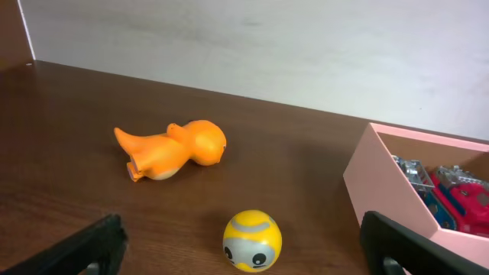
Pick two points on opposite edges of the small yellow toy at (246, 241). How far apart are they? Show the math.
Physical size ~ 5.5 cm
Edge pixels: (223, 241), (281, 241)
Size in the image = 281 - 223 = 58 px
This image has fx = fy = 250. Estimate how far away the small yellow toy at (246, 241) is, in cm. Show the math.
Depth = focal length * physical size / size in the image = 250 * 5.5 / 58 = 23.7 cm
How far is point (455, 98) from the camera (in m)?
0.584
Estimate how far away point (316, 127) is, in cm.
54.2
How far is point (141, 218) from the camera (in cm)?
28.2
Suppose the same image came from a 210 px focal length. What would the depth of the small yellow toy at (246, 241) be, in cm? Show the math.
Depth = focal length * physical size / size in the image = 210 * 5.5 / 58 = 19.9 cm
